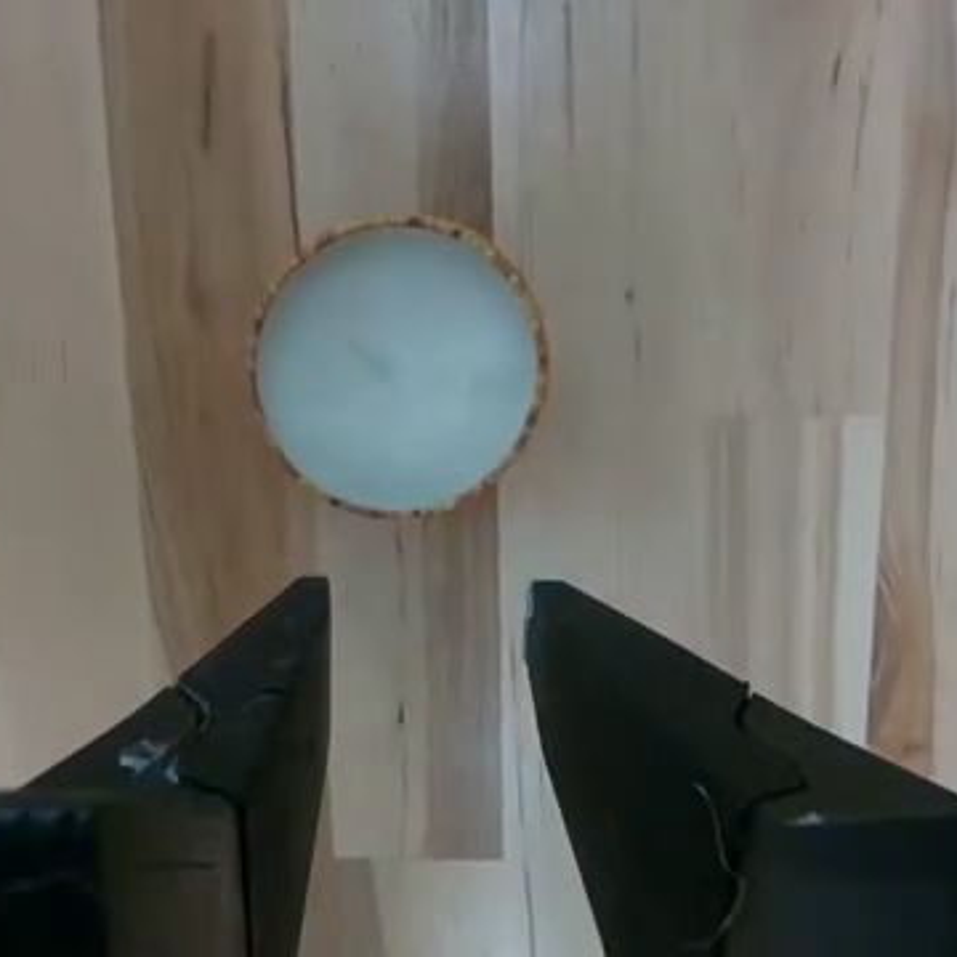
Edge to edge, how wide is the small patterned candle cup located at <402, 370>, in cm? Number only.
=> 5.8
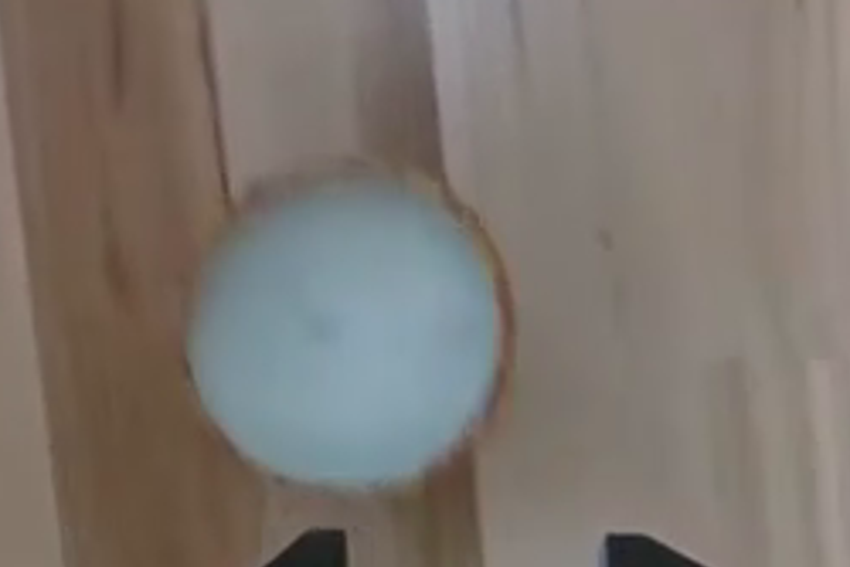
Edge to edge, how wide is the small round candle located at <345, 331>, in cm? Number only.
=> 5.8
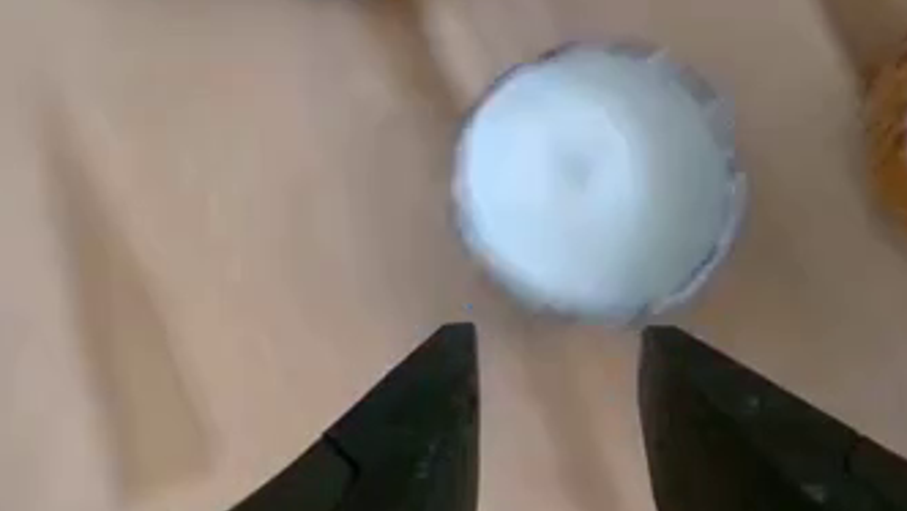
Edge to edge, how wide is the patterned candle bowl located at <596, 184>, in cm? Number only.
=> 6.1
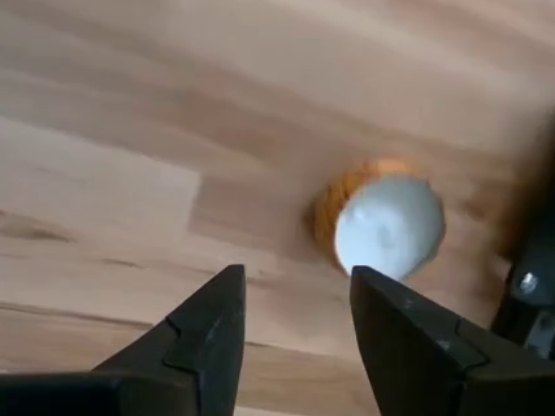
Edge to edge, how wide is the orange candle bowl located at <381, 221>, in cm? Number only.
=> 6.1
